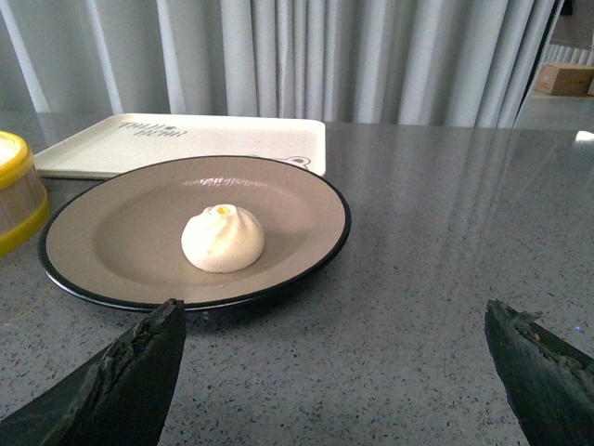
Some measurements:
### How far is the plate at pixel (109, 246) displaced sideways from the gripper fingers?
14.9 centimetres to the left

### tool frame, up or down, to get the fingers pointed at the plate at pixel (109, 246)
down

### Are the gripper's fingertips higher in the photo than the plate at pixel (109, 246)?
no

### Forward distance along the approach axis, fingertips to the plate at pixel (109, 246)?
15.6 centimetres

